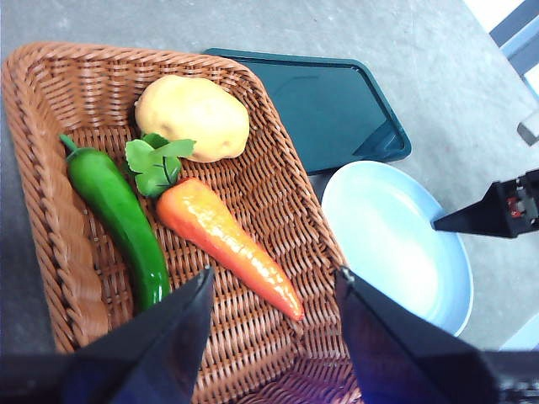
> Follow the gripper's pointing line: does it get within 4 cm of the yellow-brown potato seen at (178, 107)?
no
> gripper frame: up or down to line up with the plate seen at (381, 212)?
down
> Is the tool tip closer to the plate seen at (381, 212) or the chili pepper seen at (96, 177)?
chili pepper
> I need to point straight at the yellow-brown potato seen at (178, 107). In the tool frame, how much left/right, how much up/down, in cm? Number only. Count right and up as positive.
(-7.1, 3.9)
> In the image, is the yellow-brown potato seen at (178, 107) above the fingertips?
yes
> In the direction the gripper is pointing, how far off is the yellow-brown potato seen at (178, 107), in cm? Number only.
17.1
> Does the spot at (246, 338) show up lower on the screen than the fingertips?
yes
